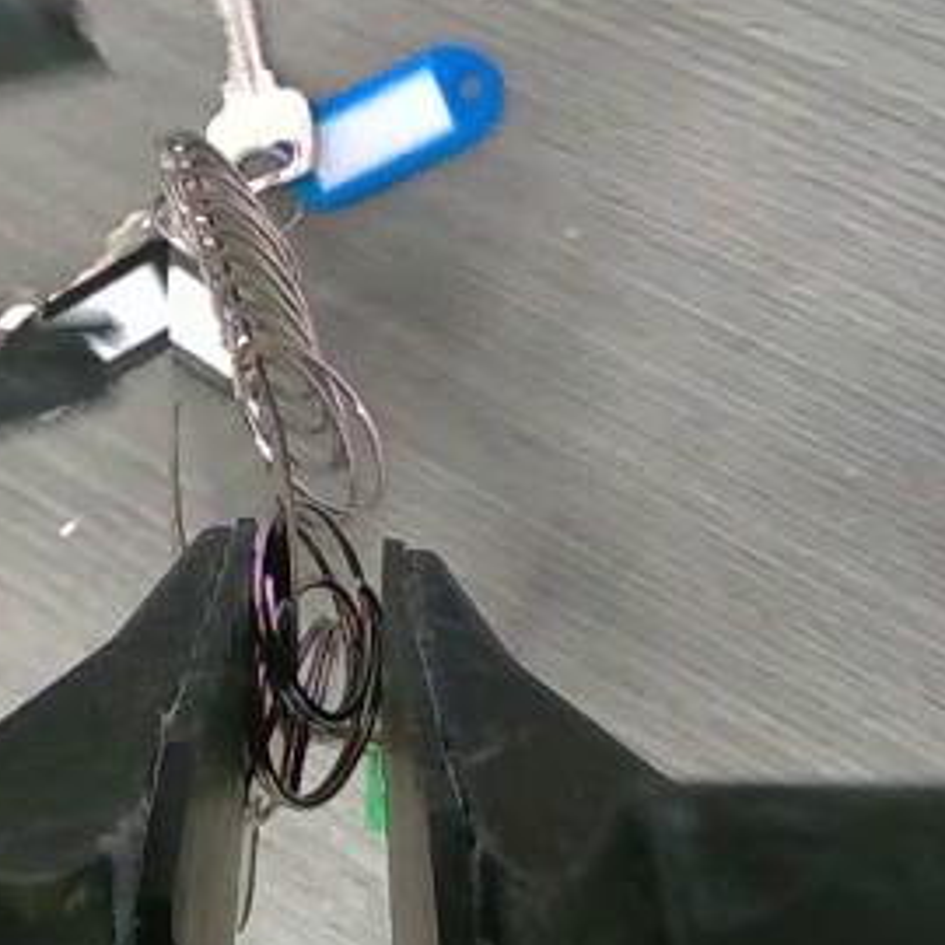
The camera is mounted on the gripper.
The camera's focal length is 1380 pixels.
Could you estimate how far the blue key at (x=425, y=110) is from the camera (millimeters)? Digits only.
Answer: 270
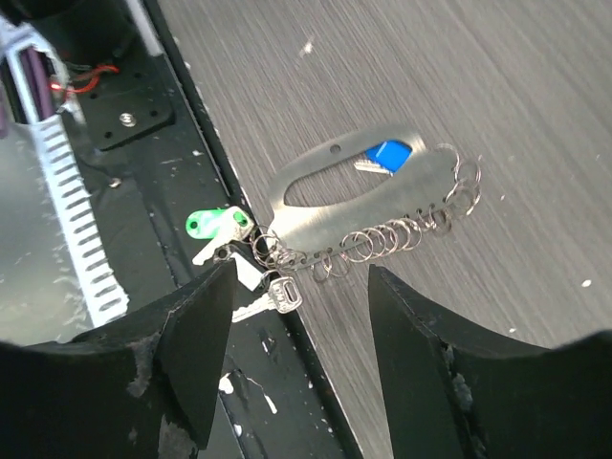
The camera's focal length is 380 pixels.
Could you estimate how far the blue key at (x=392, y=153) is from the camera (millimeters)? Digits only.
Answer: 284
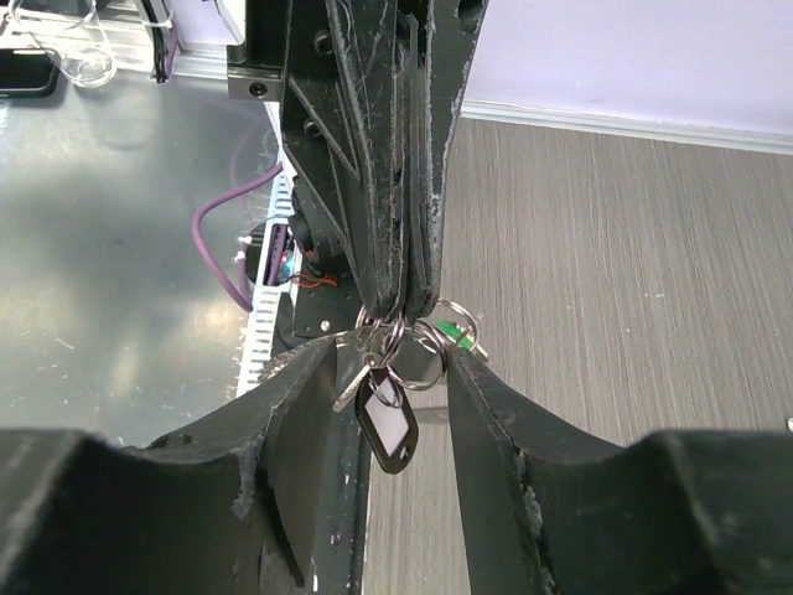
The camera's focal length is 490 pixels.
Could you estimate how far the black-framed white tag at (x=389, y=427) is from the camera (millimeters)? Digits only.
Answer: 160
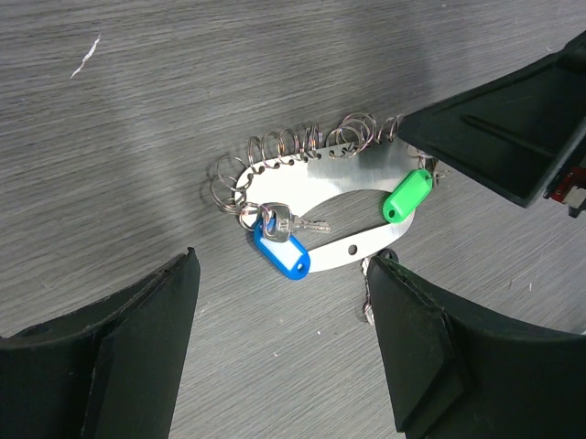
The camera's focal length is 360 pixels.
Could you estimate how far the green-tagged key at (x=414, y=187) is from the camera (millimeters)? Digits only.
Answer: 265
